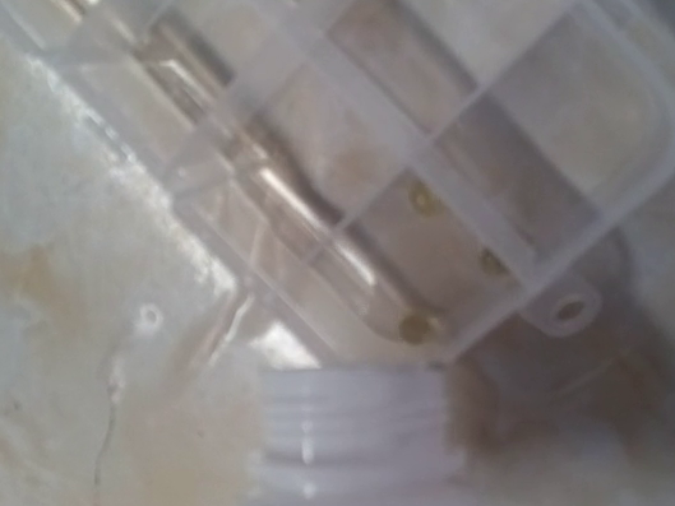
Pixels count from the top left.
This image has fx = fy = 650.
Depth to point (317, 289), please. 117 millimeters
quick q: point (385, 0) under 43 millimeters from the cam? no
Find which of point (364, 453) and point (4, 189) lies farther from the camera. point (4, 189)
